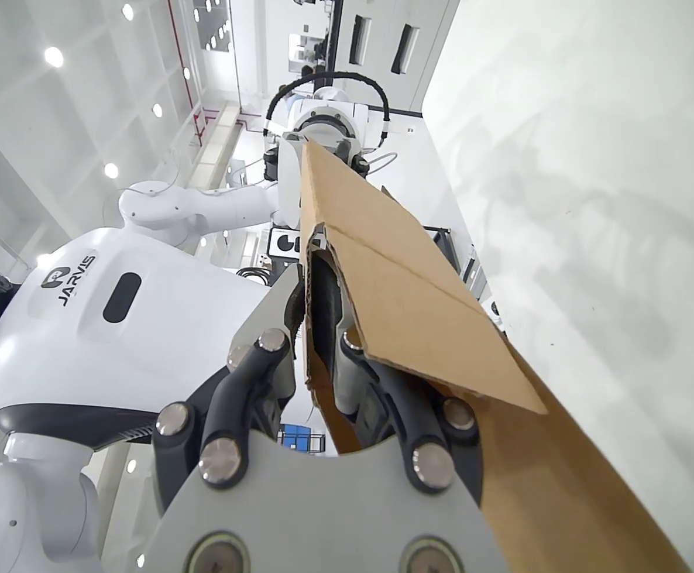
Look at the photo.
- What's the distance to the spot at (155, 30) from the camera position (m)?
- 3.961 m.
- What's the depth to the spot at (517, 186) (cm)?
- About 33.3 cm from the camera.
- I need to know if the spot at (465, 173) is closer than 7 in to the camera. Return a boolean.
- False
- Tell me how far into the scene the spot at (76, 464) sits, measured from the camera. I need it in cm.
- Roughly 30.0 cm from the viewpoint.
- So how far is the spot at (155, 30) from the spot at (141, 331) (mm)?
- My estimate is 6269 mm.
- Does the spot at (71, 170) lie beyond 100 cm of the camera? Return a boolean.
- True
